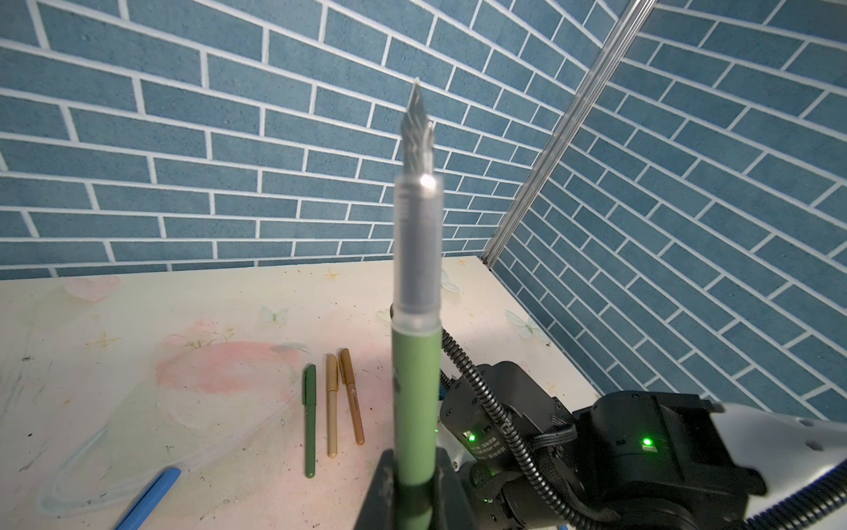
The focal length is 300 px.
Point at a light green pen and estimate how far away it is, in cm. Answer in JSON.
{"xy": [416, 481], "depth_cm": 7.9}
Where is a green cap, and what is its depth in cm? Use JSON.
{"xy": [310, 374], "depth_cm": 42.9}
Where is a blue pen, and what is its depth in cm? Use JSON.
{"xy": [151, 497], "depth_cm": 28.1}
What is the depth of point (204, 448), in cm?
33.2
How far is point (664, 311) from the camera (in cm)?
59.9
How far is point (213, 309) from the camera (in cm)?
45.2
